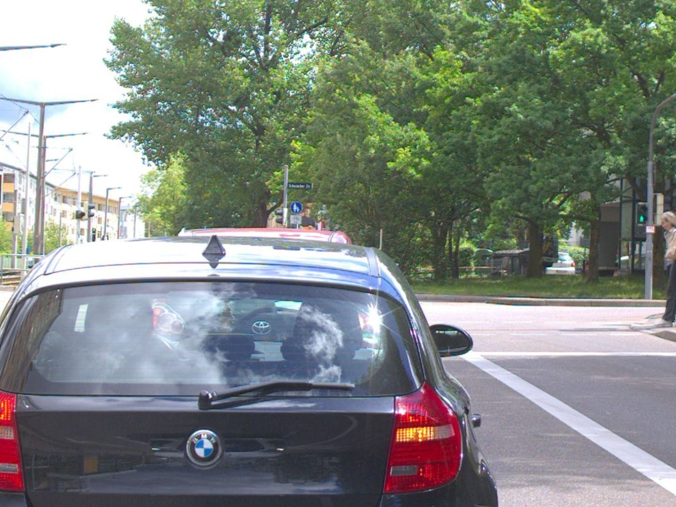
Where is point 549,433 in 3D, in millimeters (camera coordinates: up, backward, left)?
(-1308, -14550, -1550)

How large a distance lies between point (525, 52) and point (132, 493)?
55.0 metres

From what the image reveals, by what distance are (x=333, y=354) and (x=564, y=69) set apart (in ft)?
179

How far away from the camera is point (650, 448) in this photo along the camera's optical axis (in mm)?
13634

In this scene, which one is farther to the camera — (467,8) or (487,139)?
(467,8)

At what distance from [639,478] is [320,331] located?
5.55 m

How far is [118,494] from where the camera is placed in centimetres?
530

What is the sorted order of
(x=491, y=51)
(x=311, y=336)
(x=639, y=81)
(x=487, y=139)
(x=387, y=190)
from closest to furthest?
(x=311, y=336), (x=639, y=81), (x=487, y=139), (x=491, y=51), (x=387, y=190)

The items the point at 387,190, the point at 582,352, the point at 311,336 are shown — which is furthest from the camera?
the point at 387,190

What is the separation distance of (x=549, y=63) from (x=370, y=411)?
5347 cm

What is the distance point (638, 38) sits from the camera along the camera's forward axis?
57.7 m

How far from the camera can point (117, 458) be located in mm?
5375

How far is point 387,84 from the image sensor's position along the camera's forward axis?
72.5m

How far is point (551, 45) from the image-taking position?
2342 inches

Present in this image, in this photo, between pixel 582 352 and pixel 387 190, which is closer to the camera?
pixel 582 352

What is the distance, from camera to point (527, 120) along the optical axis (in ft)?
187

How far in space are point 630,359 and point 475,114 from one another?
41802mm

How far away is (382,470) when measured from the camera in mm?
5427

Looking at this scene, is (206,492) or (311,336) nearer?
(206,492)

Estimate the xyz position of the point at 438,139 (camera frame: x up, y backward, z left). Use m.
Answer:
(3.63, -63.74, -3.22)

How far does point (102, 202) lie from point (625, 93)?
62.6ft

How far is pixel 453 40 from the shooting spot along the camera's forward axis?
236ft

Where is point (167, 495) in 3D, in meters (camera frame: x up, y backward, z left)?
(-0.62, -5.13, 0.44)
